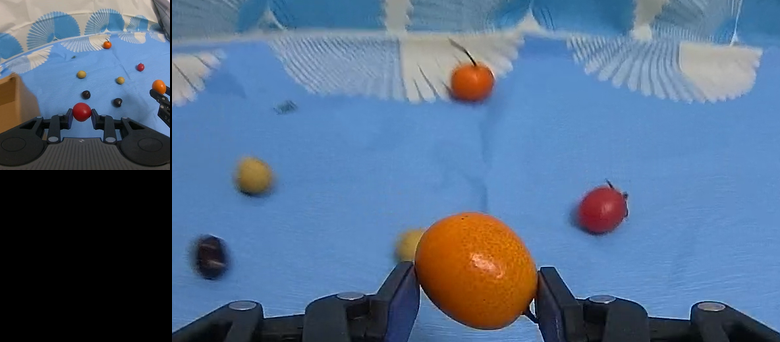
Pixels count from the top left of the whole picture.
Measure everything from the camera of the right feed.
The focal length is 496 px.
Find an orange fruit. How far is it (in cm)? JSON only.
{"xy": [477, 271], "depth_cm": 12.8}
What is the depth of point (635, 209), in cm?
33.2
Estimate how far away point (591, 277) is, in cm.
28.3
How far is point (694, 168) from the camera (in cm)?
37.1
